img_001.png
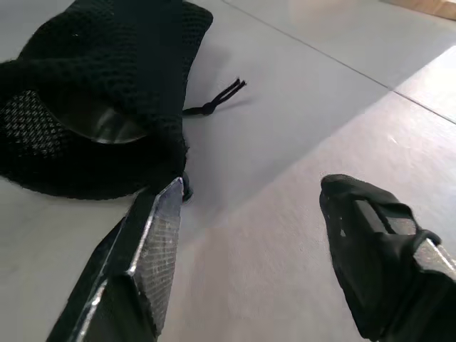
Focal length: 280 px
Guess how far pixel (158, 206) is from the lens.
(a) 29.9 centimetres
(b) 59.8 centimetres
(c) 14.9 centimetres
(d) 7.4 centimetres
(d) 7.4 centimetres
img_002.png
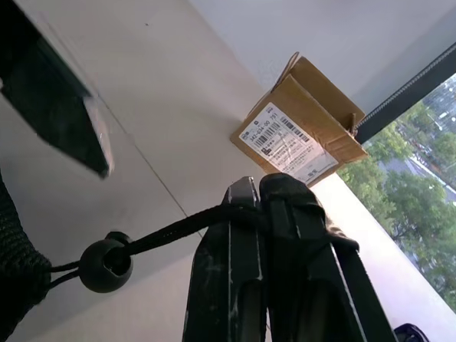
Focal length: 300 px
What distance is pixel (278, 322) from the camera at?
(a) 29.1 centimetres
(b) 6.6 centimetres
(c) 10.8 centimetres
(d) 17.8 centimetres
(b) 6.6 centimetres
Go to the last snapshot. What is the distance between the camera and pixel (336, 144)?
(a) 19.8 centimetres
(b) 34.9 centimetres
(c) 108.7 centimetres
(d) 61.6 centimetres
(b) 34.9 centimetres
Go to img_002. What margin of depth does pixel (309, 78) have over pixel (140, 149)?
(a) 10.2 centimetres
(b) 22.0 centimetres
(a) 10.2 centimetres
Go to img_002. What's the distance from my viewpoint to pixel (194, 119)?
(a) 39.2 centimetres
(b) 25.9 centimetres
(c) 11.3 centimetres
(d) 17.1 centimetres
(a) 39.2 centimetres
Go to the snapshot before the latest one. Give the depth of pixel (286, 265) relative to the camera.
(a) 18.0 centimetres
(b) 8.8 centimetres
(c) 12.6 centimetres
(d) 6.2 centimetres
(c) 12.6 centimetres
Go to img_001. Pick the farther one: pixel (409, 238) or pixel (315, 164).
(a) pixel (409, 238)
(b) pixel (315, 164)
(b) pixel (315, 164)
